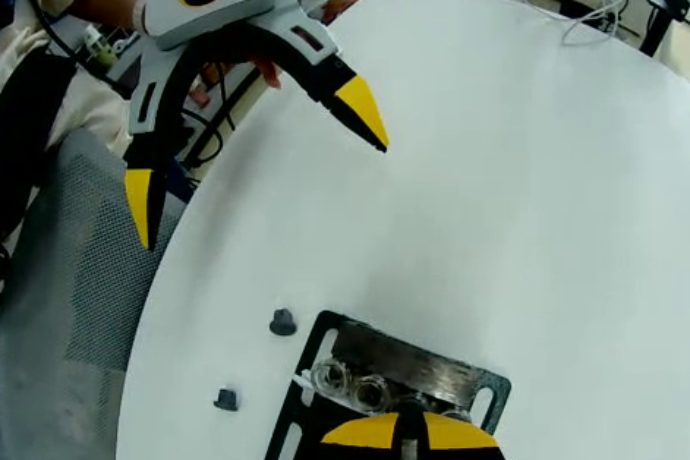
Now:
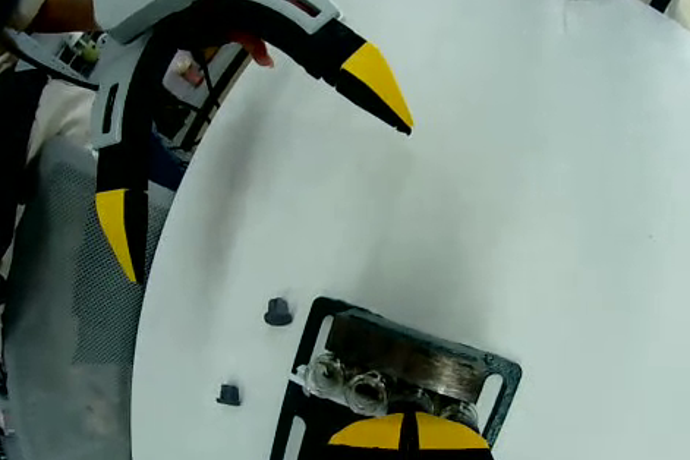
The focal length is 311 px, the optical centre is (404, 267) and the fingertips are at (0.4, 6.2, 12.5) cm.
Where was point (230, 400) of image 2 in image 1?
[227, 404]
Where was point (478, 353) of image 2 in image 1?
[471, 365]
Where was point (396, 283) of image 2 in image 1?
[393, 298]
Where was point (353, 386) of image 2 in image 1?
[358, 386]
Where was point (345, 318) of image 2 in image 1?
[352, 326]
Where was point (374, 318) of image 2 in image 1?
[375, 329]
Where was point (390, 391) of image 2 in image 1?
[391, 394]
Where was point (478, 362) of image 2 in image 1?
[472, 370]
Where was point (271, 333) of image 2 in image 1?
[275, 341]
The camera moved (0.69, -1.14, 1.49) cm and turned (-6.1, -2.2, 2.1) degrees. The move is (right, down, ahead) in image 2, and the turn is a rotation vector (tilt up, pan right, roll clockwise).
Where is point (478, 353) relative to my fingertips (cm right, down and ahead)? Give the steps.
Match in image 1: (471, 365)
Lens distortion: small
With the camera's turn undone = (471, 365) rotated by (6.1, 2.2, -2.1) degrees = (485, 328)
Parallax in y = 328 - 353 = -25 px
Pixels from centre = 328 - 267 = 61 px
Depth = (focal length * move down - pixels from centre * move ahead) / parallax = (311 * (-1.14) - 61 * 1.49) / (-25) = (-354.54 - 90.89) / (-25) = -445.43 / (-25) = 17.8 cm
Right of the camera: about 4.4 cm
Down from the camera: about 5.2 cm
From the fingertips = (right, down, depth) - fingertips = (4.4, 5.2, 17.8) - (0.4, 6.2, 12.5) = (4.0, -1.0, 5.3) cm
Between the fingers? no
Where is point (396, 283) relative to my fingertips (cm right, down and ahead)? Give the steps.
Match in image 1: (393, 298)
Lens distortion: small
With the camera's turn undone = (393, 298) rotated by (6.1, 2.2, -2.1) degrees = (406, 265)
Parallax in y = 265 - 283 = -18 px
Pixels from centre = 265 - 267 = -2 px
Depth = (focal length * move down - pixels from centre * move ahead) / parallax = (311 * (-1.14) - (-2) * 1.49) / (-18) = (-354.54 - (-2.98)) / (-18) = -351.56 / (-18) = 19.5 cm
Right of the camera = (x - centre x) * depth / focal length = (396 - 404) * 19.5 / 311 = -0.5 cm
Down from the camera = (y - centre y) * depth / focal length = (283 - 267) * 19.5 / 311 = 1.0 cm
From the fingertips = (right, down, depth) - fingertips = (-0.5, 1.0, 19.5) - (0.4, 6.2, 12.5) = (-0.9, -5.2, 7.0) cm
Between the fingers? no
